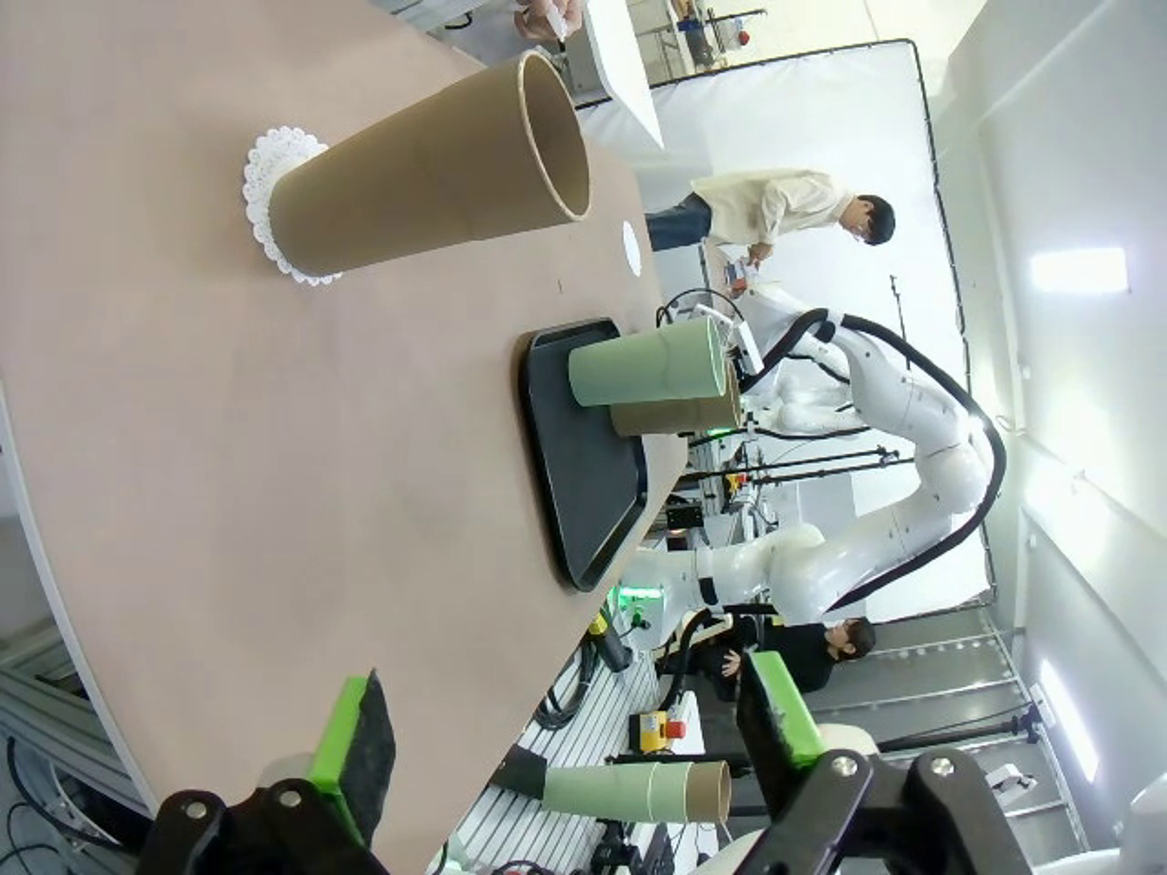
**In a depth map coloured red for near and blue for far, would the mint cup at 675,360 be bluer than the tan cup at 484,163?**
yes

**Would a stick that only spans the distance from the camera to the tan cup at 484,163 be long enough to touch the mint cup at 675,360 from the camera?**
no

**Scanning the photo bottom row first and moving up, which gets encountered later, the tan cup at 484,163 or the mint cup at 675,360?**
the tan cup

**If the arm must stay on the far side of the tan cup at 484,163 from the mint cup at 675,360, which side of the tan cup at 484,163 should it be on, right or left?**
left

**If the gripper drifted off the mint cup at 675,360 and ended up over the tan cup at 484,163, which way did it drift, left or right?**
left

